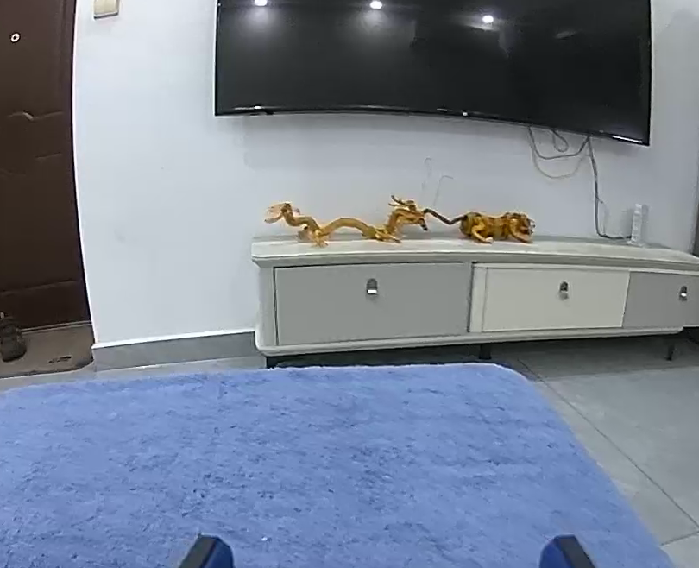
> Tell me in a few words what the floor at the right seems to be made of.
Grey tiles, likely ceramic or stone
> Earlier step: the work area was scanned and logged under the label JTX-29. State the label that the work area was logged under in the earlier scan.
The work area was logged under the label JTX-29.
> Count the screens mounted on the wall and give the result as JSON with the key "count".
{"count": 1}
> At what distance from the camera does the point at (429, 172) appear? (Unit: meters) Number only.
1.79
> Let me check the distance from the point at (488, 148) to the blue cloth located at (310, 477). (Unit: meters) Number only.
1.66
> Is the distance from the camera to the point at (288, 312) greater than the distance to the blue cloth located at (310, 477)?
Yep
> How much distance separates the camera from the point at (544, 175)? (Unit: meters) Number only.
1.86
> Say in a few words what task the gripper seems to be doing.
Unclear; possibly handling the blue fabric
